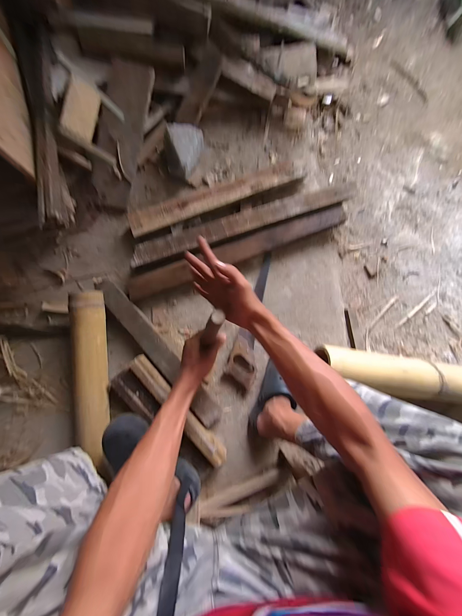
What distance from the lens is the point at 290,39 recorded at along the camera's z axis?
0.769m

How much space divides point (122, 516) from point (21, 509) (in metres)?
0.147

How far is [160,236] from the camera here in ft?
2.359

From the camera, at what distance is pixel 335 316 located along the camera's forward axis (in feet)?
2.536

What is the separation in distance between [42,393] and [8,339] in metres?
0.180

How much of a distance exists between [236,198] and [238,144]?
0.220 metres

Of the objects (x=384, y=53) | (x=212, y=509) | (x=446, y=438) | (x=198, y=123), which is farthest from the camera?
(x=384, y=53)

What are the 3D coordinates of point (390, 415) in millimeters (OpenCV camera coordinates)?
(279, 188, 417)

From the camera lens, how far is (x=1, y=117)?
0.496 meters

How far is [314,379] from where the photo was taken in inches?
13.82

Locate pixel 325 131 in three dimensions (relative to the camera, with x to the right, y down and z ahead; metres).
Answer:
(0.340, -0.638, 0.858)

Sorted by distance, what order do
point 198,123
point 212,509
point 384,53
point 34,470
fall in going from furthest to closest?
1. point 384,53
2. point 198,123
3. point 212,509
4. point 34,470

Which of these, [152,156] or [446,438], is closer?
[446,438]

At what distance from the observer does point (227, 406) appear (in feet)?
2.330

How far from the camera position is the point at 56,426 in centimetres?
66.6

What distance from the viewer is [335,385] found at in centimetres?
34.2

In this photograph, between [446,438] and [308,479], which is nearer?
[446,438]

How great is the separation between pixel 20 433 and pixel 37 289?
0.398m

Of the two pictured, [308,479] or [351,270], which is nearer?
[308,479]

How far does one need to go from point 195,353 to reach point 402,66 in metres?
1.337

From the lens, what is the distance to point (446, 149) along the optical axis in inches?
35.42

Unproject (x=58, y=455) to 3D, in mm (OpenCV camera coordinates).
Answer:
(-300, 257, 414)

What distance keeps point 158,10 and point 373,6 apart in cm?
86.4
